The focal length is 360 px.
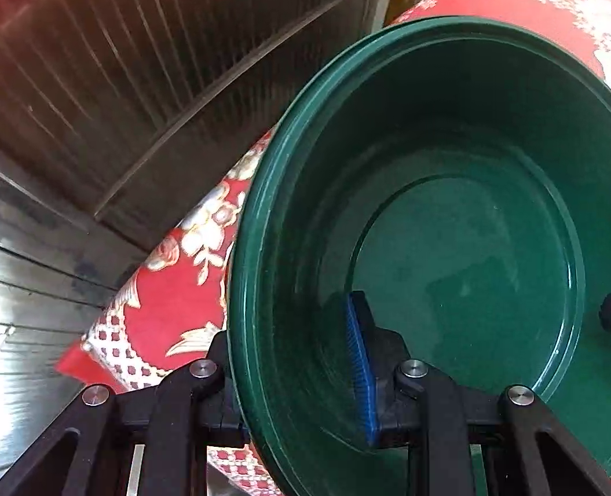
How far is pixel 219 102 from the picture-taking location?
51.3cm

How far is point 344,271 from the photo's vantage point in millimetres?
125

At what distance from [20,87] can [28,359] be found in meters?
0.491

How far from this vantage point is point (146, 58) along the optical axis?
0.334 metres

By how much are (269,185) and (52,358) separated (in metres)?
0.722

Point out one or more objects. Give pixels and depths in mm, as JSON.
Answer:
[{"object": "green bowl", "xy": [454, 245], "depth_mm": 136}, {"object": "ribbed metal door", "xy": [107, 41], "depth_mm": 274}]

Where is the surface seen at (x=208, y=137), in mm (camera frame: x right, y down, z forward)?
(-163, -183, 561)

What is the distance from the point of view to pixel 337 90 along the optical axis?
77 millimetres

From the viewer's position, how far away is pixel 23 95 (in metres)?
0.230

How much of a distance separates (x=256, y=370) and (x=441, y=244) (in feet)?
0.313

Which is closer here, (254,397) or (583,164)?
(254,397)

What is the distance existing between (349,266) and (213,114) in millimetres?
482

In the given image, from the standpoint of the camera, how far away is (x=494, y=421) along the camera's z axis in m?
0.063

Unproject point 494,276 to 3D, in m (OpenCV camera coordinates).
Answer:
(0.081, 0.014, 0.139)

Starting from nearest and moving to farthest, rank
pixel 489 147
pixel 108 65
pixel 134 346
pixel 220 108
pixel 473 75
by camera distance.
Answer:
pixel 473 75
pixel 489 147
pixel 134 346
pixel 108 65
pixel 220 108

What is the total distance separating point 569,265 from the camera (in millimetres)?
137

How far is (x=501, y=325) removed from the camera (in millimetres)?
137

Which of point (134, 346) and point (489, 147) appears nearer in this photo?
point (489, 147)
